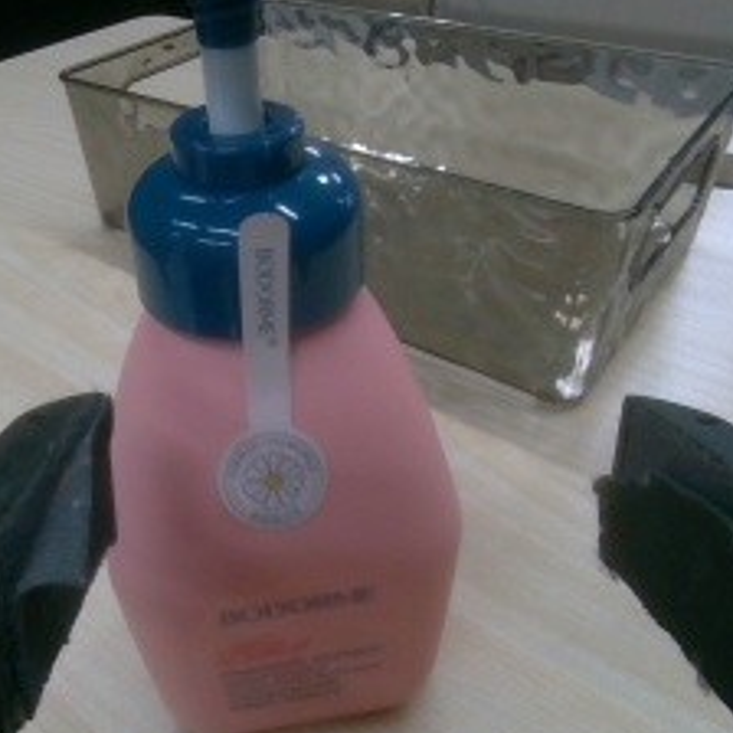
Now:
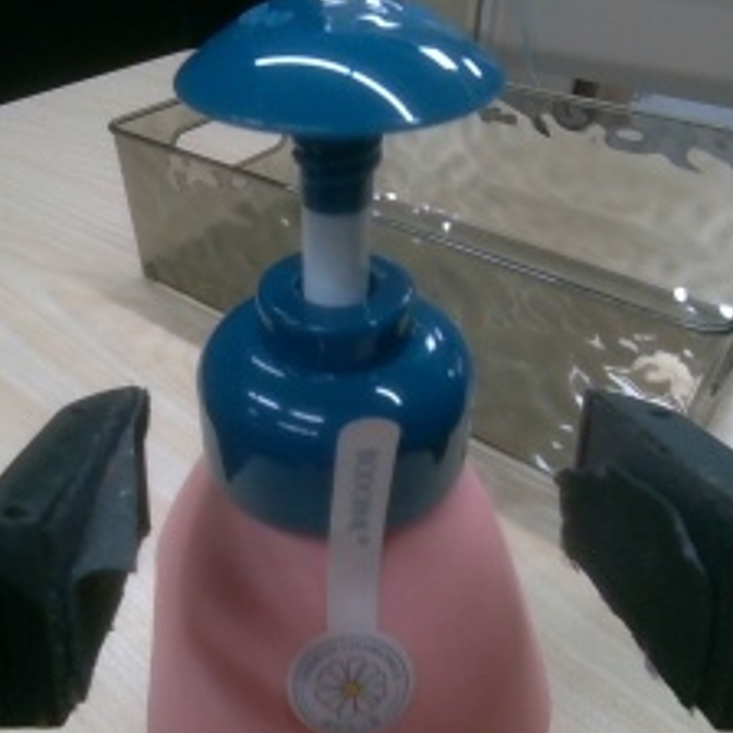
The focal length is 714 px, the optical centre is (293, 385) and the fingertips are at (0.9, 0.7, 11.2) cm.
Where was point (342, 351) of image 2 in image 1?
[244, 173]
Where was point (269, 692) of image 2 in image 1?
[203, 494]
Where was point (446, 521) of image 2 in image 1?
[347, 334]
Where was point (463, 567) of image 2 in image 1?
[366, 378]
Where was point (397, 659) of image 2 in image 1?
[311, 453]
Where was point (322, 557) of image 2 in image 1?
[238, 360]
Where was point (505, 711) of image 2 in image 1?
[415, 515]
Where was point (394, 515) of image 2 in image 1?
[296, 318]
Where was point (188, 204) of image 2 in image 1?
[141, 149]
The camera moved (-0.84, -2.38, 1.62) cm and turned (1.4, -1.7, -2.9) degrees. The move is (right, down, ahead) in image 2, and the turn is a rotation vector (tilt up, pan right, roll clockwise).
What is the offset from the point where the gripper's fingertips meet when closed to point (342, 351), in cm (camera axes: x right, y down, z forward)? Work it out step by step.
Match in image 1: (244, 173)
Lens distortion: small
Without the rotation = (244, 173) rotated by (-1.4, 1.7, 2.9) degrees = (276, 190)
Shift in y = 190 - 351 = -161 px
Pixels from centre = 190 - 385 = -195 px
Depth = (focal length * move down - pixels from centre * move ahead) / shift = (714 * (-2.38) - (-195) * 1.62) / (-161) = (-1699.32 - (-315.9)) / (-161) = -1383.42 / (-161) = 8.6 cm
Right of the camera = (x - centre x) * depth / focal length = (342 - 293) * 8.6 / 714 = 0.6 cm
Down from the camera = (y - centre y) * depth / focal length = (351 - 385) * 8.6 / 714 = -0.4 cm
From the fingertips = (right, down, depth) - fingertips = (0.6, -0.4, 8.6) - (0.9, 0.7, 11.2) = (-0.3, -1.1, -2.6) cm
Between the fingers? no
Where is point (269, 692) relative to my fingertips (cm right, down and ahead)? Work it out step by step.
Match in image 1: (203, 494)
Lens distortion: small
Without the rotation = (203, 494) rotated by (-1.4, 1.7, 2.9) degrees = (218, 507)
Shift in y = 507 - 692 = -185 px
Pixels from centre = 507 - 385 = 122 px
Depth = (focal length * move down - pixels from centre * move ahead) / shift = (714 * (-2.38) - 122 * 1.62) / (-185) = (-1699.32 - 197.64) / (-185) = -1896.96 / (-185) = 10.3 cm
Right of the camera = (x - centre x) * depth / focal length = (269 - 293) * 10.3 / 714 = -0.3 cm
Down from the camera = (y - centre y) * depth / focal length = (692 - 385) * 10.3 / 714 = 4.4 cm
From the fingertips = (right, down, depth) - fingertips = (-0.3, 4.4, 10.3) - (0.9, 0.7, 11.2) = (-1.2, 3.7, -0.9) cm
Between the fingers? no
